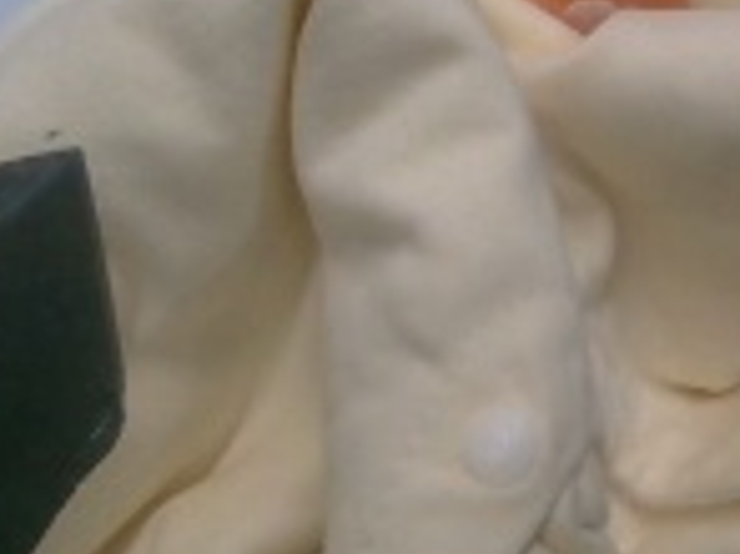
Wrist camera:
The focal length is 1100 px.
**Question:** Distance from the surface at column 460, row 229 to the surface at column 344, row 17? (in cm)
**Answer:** 3

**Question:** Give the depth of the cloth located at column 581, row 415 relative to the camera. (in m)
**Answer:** 0.13

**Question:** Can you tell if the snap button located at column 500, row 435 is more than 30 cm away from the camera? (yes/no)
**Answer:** No

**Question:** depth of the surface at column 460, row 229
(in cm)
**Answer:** 13

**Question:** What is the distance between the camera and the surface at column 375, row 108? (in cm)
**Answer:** 14

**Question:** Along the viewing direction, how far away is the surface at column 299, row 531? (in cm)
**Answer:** 15

